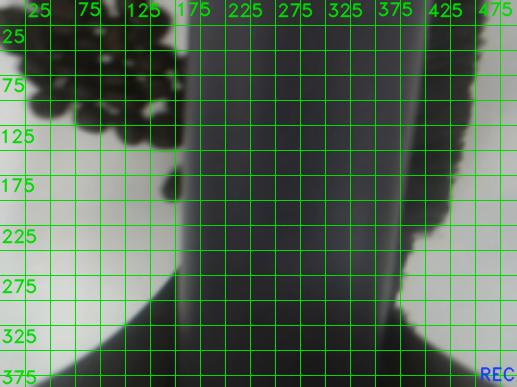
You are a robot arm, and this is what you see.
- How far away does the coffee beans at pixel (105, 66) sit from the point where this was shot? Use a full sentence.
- The range from the camera to the coffee beans at pixel (105, 66) is 112 mm.
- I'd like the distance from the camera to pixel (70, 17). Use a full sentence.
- Along the camera's viewing axis, pixel (70, 17) is 106 mm out.
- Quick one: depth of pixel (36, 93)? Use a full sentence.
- Pixel (36, 93) lies at roughly 115 mm from the camera.
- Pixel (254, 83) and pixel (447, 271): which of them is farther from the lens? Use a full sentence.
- Checking pixel (254, 83) against pixel (447, 271), the farther from the camera turns out to be pixel (447, 271).
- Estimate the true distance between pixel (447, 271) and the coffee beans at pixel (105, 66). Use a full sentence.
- Between pixel (447, 271) and the coffee beans at pixel (105, 66), the distance is 124 mm.
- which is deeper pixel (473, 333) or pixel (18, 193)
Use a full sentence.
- Of pixel (473, 333) and pixel (18, 193), the more distant from the viewpoint is pixel (473, 333).
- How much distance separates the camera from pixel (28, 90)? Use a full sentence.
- Measured from the camera, pixel (28, 90) is 115 mm away.
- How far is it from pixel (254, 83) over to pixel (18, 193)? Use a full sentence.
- The segment joining pixel (254, 83) and pixel (18, 193) has a length of 95 mm.
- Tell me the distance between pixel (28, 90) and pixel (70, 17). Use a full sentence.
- Between pixel (28, 90) and pixel (70, 17), the distance is 23 mm.
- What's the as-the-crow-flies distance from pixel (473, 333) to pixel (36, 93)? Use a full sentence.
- Measured point to point, pixel (473, 333) and pixel (36, 93) are 162 mm apart.
